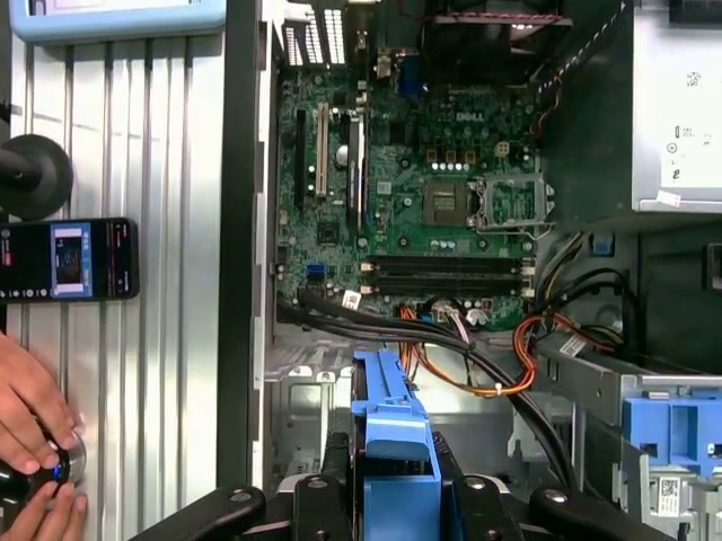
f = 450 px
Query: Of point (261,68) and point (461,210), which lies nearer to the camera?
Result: point (261,68)
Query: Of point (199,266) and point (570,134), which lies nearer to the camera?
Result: point (570,134)
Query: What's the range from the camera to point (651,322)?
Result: 412 mm
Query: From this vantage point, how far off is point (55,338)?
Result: 441 mm
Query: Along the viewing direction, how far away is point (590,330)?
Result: 416 mm
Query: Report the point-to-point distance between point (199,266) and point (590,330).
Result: 381 mm
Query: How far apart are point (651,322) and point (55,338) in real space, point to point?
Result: 577 mm
